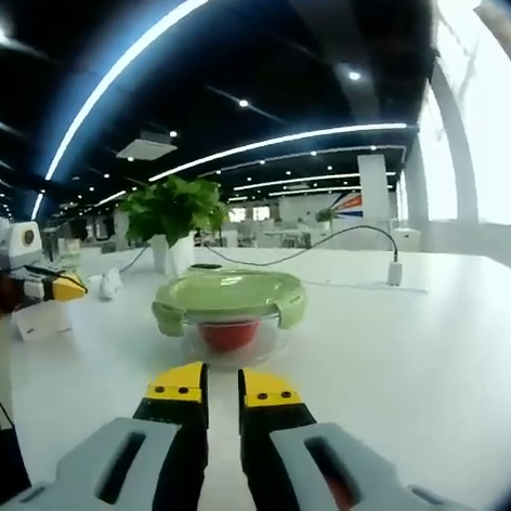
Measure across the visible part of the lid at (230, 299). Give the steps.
Actual size ≈ 15.3 cm
Edges: (153, 305), (304, 295)
Size in pixels = √((304 − 153)² + (305 − 295)²) = 151 px
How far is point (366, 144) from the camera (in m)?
4.195
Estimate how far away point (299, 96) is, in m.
2.841
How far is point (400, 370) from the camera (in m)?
0.161
